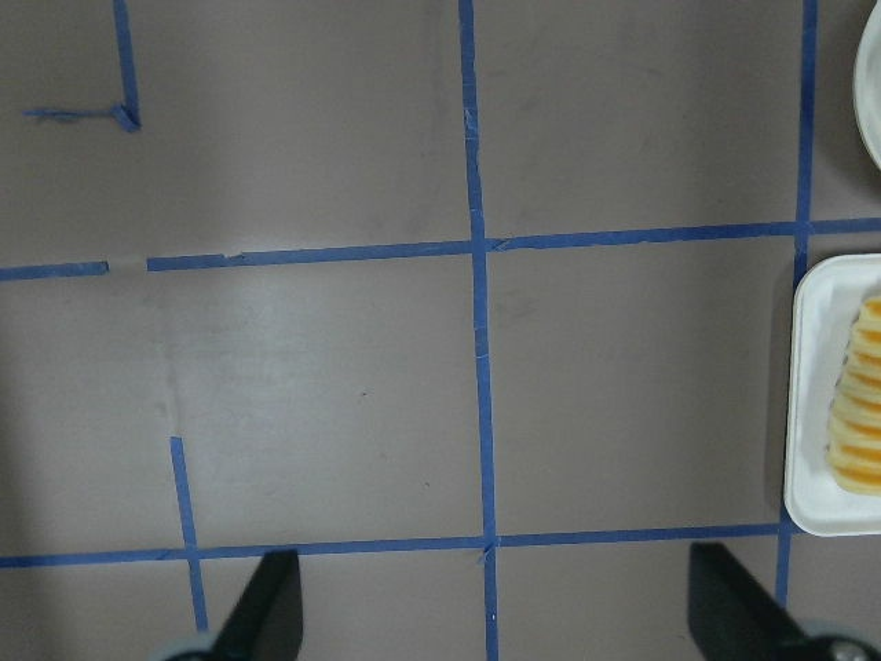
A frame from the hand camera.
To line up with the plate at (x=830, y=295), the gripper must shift right.
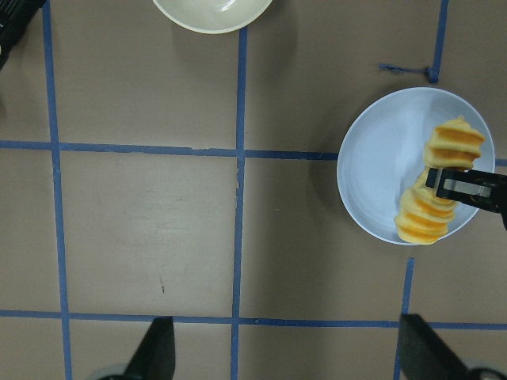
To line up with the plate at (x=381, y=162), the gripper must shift right.
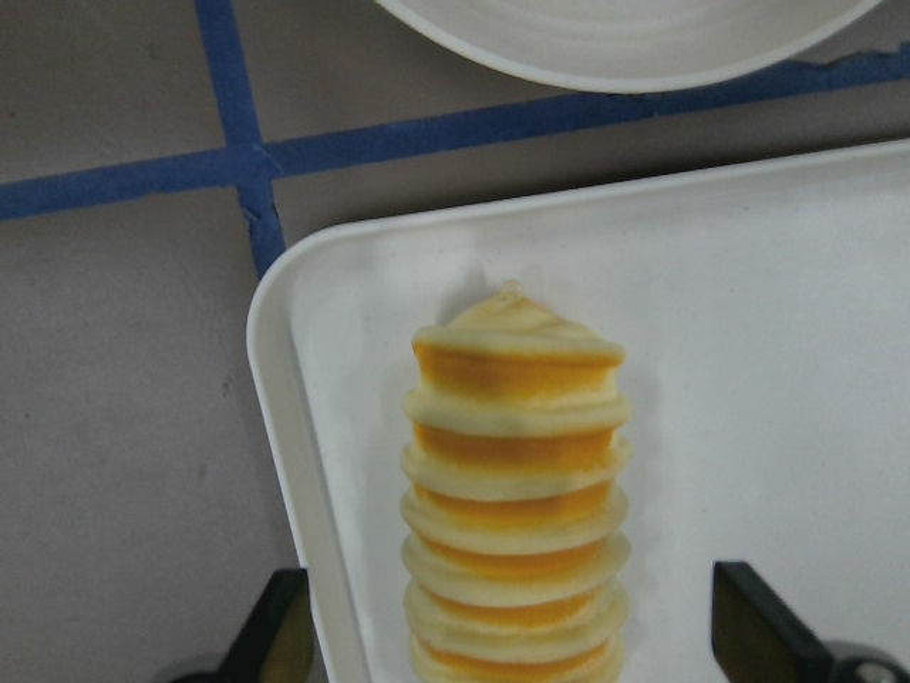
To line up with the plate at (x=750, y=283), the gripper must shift right.
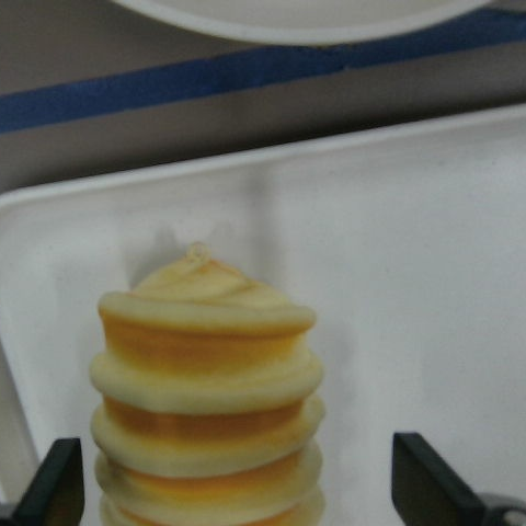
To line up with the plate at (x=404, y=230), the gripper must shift right.
